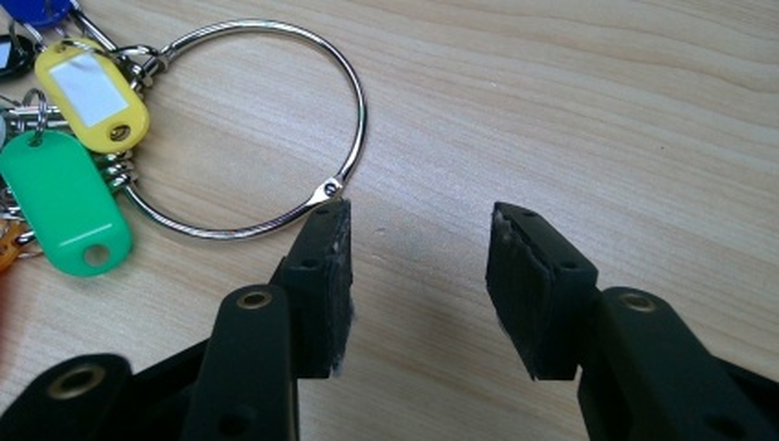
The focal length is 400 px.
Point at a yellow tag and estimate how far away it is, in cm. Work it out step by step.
Pixel: (85, 85)
Edges: (64, 116), (119, 76)
Span in the image = √((119 - 64)² + (116 - 76)²) = 68 px
Physical span ≈ 2.1 cm
Distance from the camera = focal length × physical span / span in the image = 400 × 2.1 / 68 = 12.4 cm
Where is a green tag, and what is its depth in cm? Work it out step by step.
Pixel: (67, 201)
Edges: (29, 132), (104, 273)
Span in the image = √((104 - 29)² + (273 - 132)²) = 160 px
Physical span ≈ 4.8 cm
Distance from the camera = focal length × physical span / span in the image = 400 × 4.8 / 160 = 12.0 cm
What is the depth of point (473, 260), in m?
0.133
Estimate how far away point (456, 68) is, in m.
0.153
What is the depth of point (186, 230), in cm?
12.5
